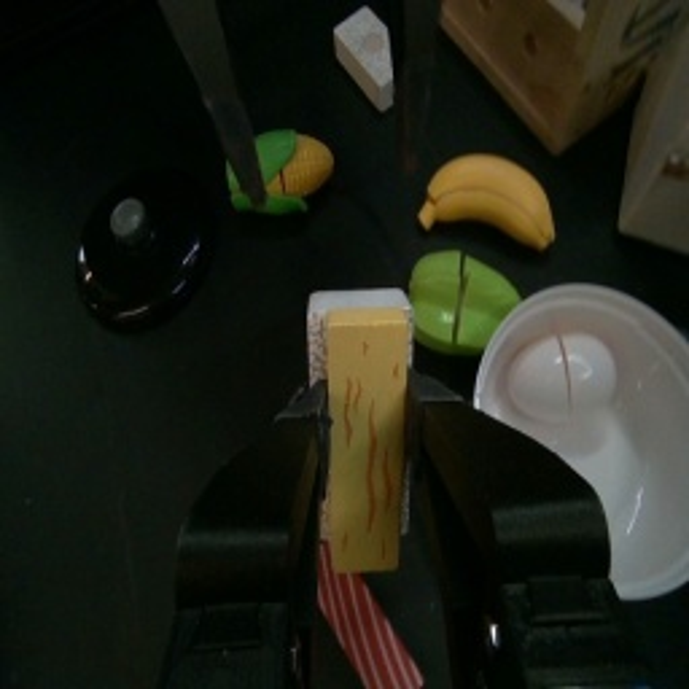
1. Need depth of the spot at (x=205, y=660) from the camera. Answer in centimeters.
6.8 cm
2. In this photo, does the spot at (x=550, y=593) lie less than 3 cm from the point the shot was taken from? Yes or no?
no
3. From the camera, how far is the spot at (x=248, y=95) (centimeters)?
40.1 cm
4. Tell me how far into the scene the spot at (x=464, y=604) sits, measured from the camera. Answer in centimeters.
10.2 cm
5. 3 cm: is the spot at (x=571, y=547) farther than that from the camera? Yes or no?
yes
